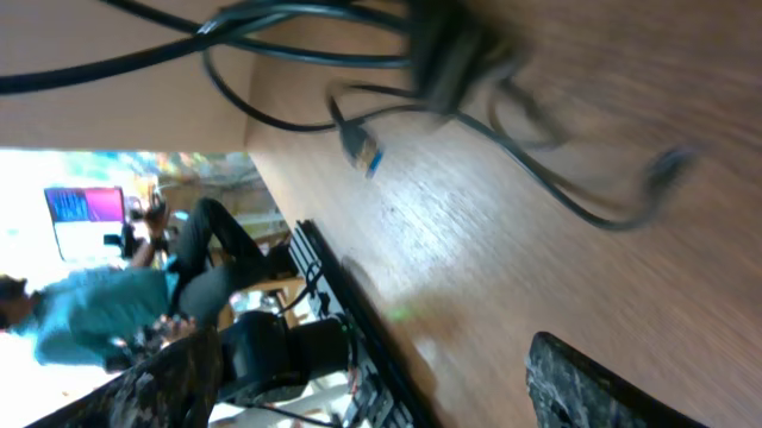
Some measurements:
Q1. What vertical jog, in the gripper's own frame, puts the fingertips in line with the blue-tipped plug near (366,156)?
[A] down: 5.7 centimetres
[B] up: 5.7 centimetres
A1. A

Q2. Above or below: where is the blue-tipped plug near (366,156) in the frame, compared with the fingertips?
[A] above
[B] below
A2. A

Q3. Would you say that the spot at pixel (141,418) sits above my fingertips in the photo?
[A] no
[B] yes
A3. A

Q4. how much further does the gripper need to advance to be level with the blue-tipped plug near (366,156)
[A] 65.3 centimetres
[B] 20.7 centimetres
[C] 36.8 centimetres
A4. C

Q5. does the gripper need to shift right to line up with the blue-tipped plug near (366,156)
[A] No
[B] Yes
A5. A

